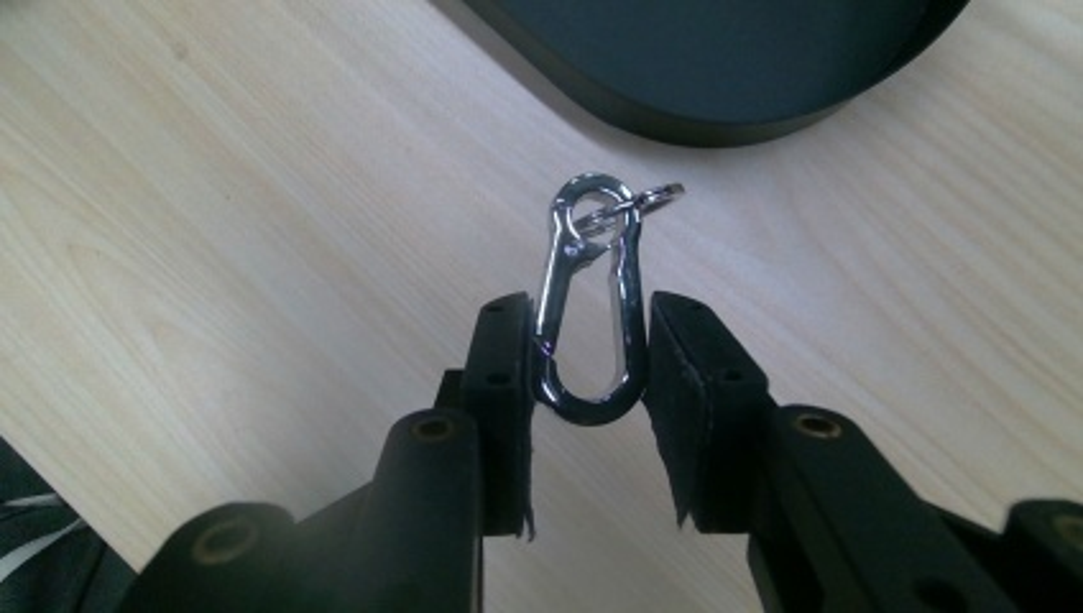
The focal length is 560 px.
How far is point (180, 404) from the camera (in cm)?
20.0
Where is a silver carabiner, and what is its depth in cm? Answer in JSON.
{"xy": [573, 251], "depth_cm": 10.9}
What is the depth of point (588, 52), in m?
0.189
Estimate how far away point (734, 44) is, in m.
0.186
